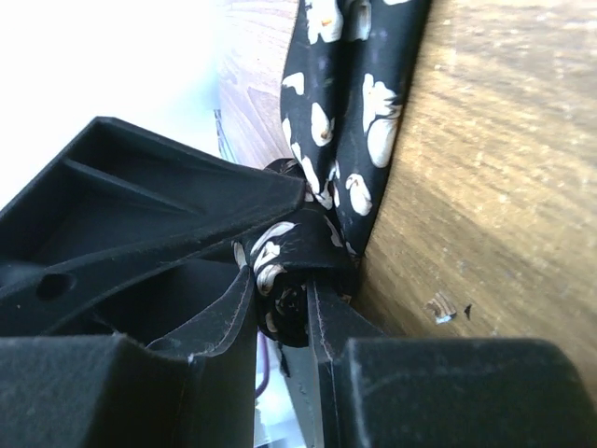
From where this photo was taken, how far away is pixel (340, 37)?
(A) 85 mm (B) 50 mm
A
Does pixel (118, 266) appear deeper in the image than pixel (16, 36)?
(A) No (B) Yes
A
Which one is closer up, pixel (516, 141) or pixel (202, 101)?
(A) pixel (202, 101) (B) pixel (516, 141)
B
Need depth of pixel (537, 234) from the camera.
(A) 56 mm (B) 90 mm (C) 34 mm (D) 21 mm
A
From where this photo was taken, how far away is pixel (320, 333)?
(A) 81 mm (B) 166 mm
A
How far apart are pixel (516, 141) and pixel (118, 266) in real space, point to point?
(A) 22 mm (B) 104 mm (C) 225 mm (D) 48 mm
B
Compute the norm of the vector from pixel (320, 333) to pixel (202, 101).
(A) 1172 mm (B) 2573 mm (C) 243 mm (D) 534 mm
D
